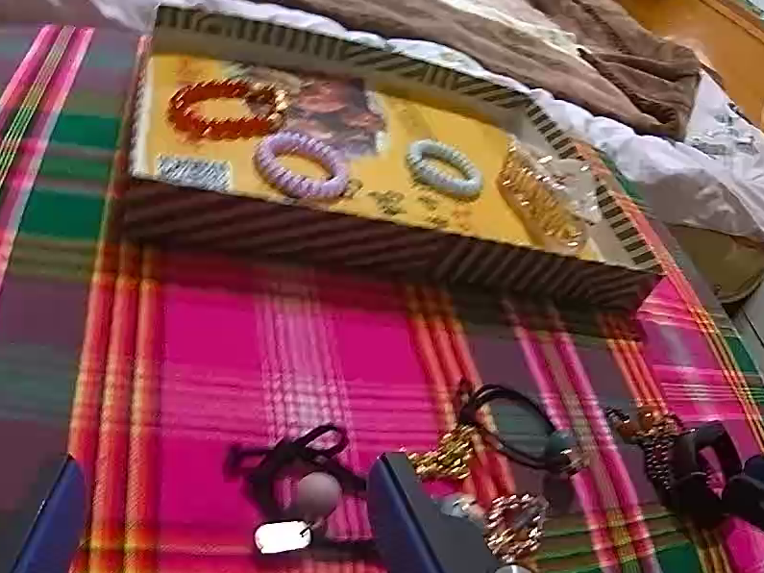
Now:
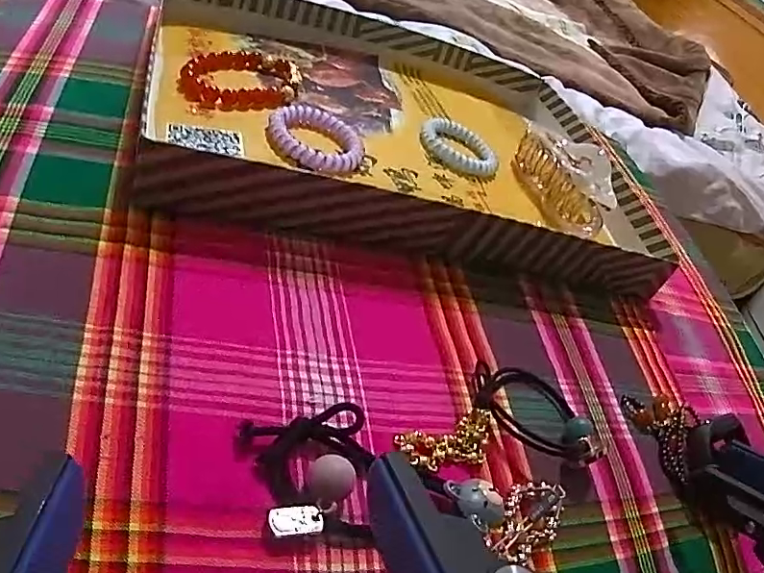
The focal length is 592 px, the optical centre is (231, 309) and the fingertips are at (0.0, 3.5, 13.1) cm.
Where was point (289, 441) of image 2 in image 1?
[276, 461]
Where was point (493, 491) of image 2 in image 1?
[475, 505]
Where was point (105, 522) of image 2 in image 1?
[102, 541]
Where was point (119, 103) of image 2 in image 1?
[111, 134]
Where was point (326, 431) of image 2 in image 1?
[311, 451]
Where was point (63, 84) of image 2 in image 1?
[57, 117]
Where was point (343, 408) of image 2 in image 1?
[328, 428]
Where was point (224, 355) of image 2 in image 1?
[213, 380]
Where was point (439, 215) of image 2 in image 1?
[422, 239]
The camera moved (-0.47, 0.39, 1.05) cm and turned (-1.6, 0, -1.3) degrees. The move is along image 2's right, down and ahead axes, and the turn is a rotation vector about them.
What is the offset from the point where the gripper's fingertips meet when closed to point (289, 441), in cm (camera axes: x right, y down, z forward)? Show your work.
Match in image 1: (276, 461)
Lens distortion: small
With the camera's turn undone = (276, 461) rotated by (1.6, 0, 1.3) degrees = (272, 444)
Disparity in x = 272 − 289 = -17 px
Pixels from centre = 272 − 231 = 41 px
Depth = (focal length × move right − pixels from centre × move ahead) / disparity = (592 × (-0.47) − 41 × 1.05) / (-17) = (-278.24 − 43.05) / (-17) = -321.29 / (-17) = 18.9 cm
Right of the camera = (x − centre x) × depth / focal length = (289 − 231) × 18.9 / 592 = 1.9 cm
Down from the camera = (y − centre y) × depth / focal length = (441 − 309) × 18.9 / 592 = 4.2 cm
Offset = (right, down, depth) − fingertips = (1.9, 4.2, 18.9) − (0.0, 3.5, 13.1) = (1.9, 0.7, 5.8) cm
If I closed now, would that point be between the fingertips? no
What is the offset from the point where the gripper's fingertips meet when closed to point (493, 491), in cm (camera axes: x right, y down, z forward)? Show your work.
Match in image 1: (475, 505)
Lens distortion: too large to triangulate
Depth ≈ 17.9 cm
Right of the camera ≈ 8.8 cm
Down from the camera ≈ 6.2 cm
Offset = (right, down, depth) − fingertips = (8.8, 6.2, 17.9) − (0.0, 3.5, 13.1) = (8.8, 2.7, 4.8) cm
If I closed now, would that point be between the fingertips? no
